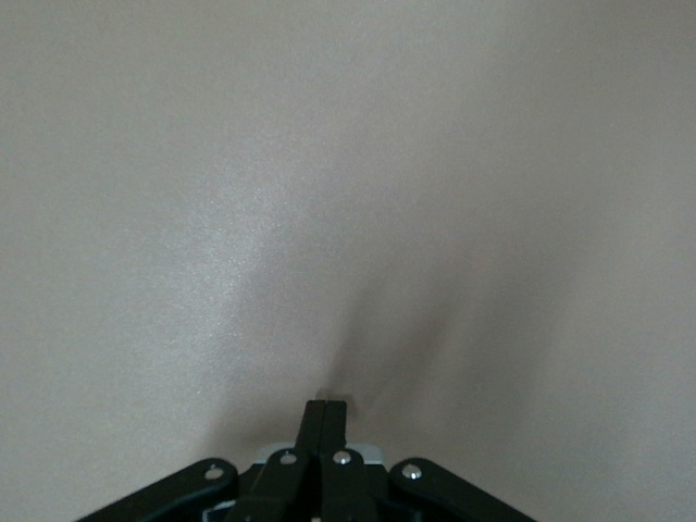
Compute the depth of the surface at x=641, y=370 in camera coordinates. No need to be exact. Answer in a sentence. -> It's roughly 18 cm from the lens.
Any idea how far the surface at x=535, y=218 is from the surface at x=487, y=268? No need to be exact. Answer in a sentence. -> My estimate is 3 cm.
How far does the camera sit from the surface at x=535, y=218? No need to be exact. Tell me briefly. -> Maybe 18 cm.
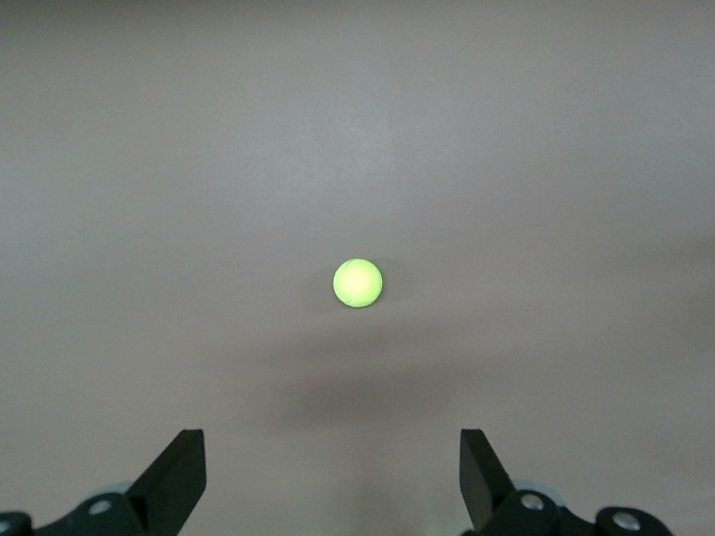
Compute the depth of the surface at x=301, y=18 in camera coordinates. No need to be exact. Answer in a sentence. -> It's roughly 52 cm from the lens.
Any idea how far the surface at x=472, y=465 is from the surface at x=441, y=27? No need to be exact. Answer in a sentence. -> My estimate is 53 cm.
How far does the camera sit from the surface at x=383, y=46? No need to be exact. Tell me briefly. -> Maybe 52 cm.
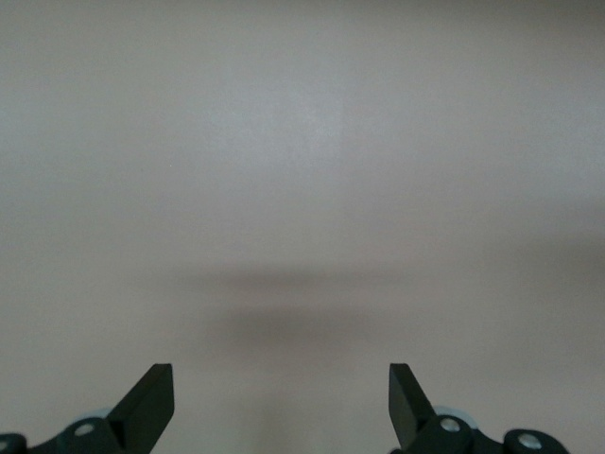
Compute the depth of the surface at x=224, y=147 in camera coordinates. No need to be exact. Answer in a sentence. -> It's roughly 56 cm from the lens.
Any idea how far the surface at x=212, y=196 is from the surface at x=489, y=319? No need to be exact. Answer in a sentence. -> My estimate is 49 cm.
How far does the camera sit from the surface at x=366, y=117? No need to be exact. Tell me briefly. -> Maybe 56 cm.
